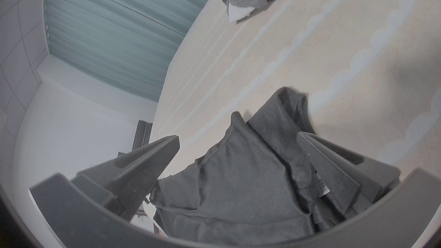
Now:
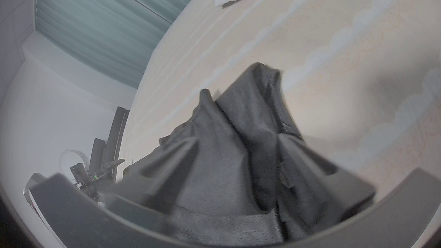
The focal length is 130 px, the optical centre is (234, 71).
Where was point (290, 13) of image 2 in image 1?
[309, 32]
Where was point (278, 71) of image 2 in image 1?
[304, 95]
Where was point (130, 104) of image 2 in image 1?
[152, 118]
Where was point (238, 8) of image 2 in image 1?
[254, 25]
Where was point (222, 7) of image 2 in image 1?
[237, 22]
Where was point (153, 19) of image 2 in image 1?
[165, 33]
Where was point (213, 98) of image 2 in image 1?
[244, 120]
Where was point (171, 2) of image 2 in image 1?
[179, 14]
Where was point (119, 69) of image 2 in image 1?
[137, 84]
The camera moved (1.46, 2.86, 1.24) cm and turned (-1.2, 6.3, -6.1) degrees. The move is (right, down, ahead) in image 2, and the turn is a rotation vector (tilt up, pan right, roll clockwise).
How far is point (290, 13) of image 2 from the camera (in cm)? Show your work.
In image 1: (309, 32)
Lens distortion: too large to triangulate
Estimated depth: about 14.4 cm
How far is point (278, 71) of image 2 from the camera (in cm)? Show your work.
In image 1: (304, 95)
Lens distortion: too large to triangulate
Estimated depth: about 12.0 cm
